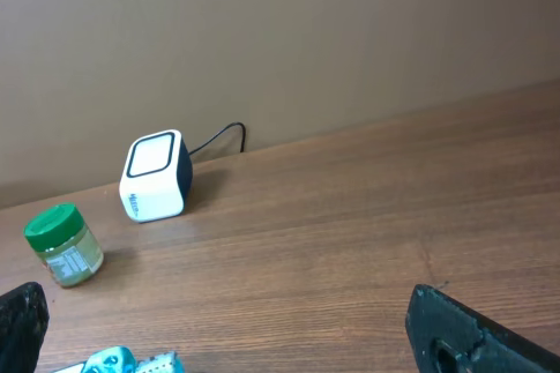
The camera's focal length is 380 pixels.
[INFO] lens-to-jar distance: 42.6 centimetres
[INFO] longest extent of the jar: 9.7 centimetres
